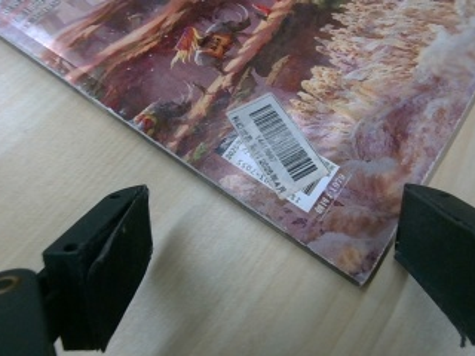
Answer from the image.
The real width of the white barcode sticker at (x=284, y=155) is roughly 2.0 centimeters.
The vector from the cover at (x=303, y=95) to the white barcode sticker at (x=284, y=155) has a length of 2.7 centimeters.
